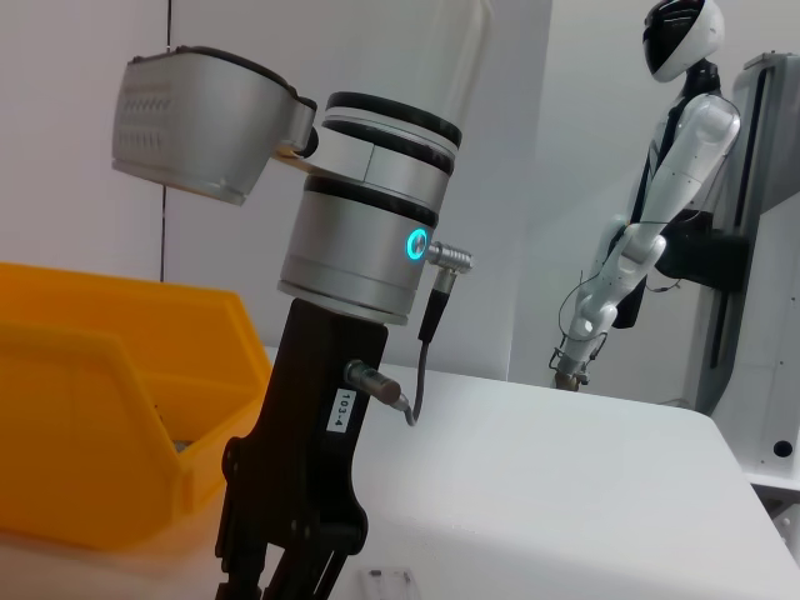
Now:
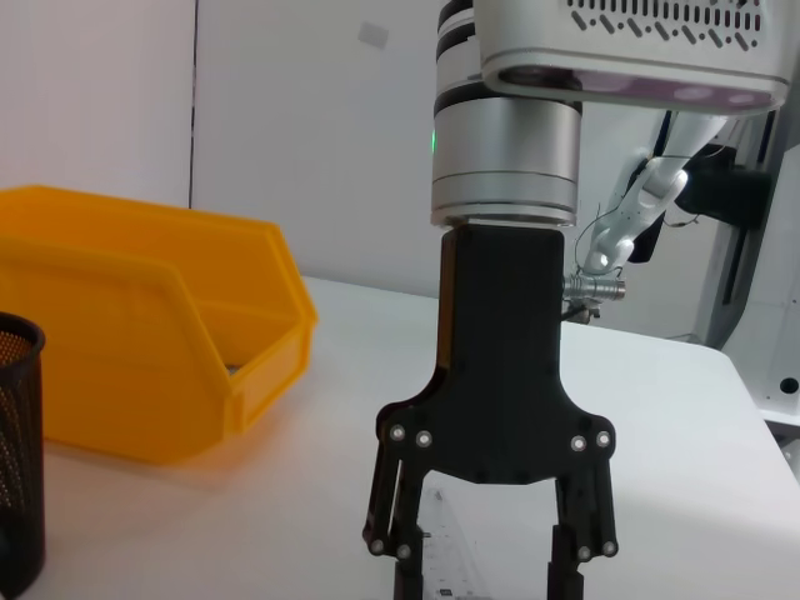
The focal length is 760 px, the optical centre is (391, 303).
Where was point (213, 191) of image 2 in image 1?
[185, 266]
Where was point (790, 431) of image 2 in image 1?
[787, 496]
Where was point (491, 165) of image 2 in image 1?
moved
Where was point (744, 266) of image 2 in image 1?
[728, 329]
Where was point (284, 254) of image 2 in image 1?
[245, 324]
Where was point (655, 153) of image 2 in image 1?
[633, 219]
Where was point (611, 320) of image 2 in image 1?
[599, 386]
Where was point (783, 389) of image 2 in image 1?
[776, 452]
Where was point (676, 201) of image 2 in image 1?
[657, 266]
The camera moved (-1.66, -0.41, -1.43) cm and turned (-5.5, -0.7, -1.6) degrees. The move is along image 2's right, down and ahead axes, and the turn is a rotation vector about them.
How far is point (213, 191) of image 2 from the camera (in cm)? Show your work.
Match in image 1: (185, 266)
Lens distortion: small
Without the rotation = (185, 266) rotated by (5.5, 0.7, 1.6) degrees = (195, 187)
Parallax in x = 195 - 213 = -18 px
Pixels from centre = 195 - 391 = -196 px
Depth = (focal length * move right - pixels from centre * move ahead) / parallax = (760 * (-1.66) - (-196) * (-1.43)) / (-18) = (-1261.6 - 280.28) / (-18) = -1541.88 / (-18) = 85.7 cm
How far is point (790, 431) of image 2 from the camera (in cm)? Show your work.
Match in image 1: (787, 496)
Lens distortion: small
Without the rotation = (787, 496) rotated by (5.5, 0.7, 1.6) degrees = (786, 432)
Parallax in x = 786 - 790 = -4 px, too small to triangulate
Depth by eye ~ 193.3 cm
